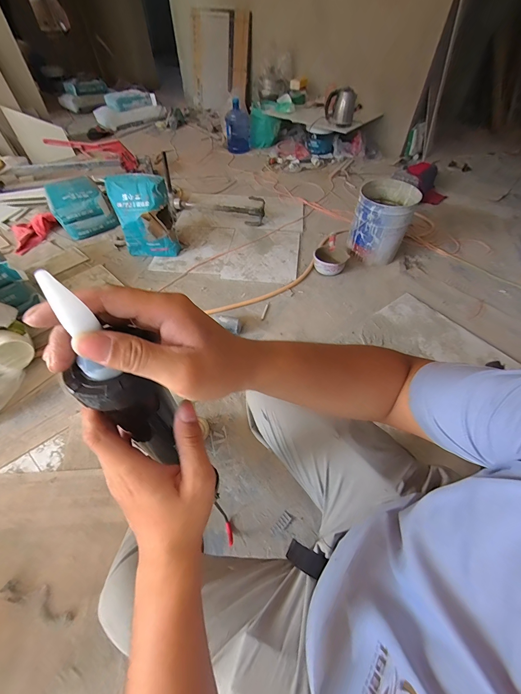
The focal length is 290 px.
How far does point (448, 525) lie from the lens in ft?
0.781

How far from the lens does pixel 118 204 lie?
4.498 feet

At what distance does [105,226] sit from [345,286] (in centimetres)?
143.7

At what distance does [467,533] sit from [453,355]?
115.9 centimetres

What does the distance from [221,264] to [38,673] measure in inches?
58.67

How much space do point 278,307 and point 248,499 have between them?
32.23 inches

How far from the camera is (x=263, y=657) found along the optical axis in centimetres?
38.6

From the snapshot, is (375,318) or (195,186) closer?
(375,318)

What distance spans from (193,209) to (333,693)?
2047 mm

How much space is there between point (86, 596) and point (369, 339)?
1.227 meters

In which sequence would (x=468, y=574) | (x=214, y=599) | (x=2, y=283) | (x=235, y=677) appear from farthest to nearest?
(x=2, y=283)
(x=214, y=599)
(x=235, y=677)
(x=468, y=574)

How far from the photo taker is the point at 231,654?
0.400 m

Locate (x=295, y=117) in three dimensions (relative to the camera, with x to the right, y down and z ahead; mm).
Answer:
(255, -1659, 2084)

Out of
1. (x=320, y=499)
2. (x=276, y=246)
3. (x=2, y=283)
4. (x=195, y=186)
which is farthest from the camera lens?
(x=195, y=186)

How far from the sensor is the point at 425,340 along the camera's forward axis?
1218mm

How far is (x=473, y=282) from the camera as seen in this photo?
1458 millimetres

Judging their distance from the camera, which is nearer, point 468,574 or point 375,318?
point 468,574

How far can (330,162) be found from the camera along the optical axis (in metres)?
2.272

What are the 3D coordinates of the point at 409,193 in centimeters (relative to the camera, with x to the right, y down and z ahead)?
(71.3, -73.5, 138.0)

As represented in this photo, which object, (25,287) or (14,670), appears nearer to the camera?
(14,670)

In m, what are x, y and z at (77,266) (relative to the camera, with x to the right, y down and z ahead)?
(-0.966, -0.428, 1.529)

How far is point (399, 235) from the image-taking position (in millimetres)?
1389

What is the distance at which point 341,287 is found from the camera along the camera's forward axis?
1433 millimetres
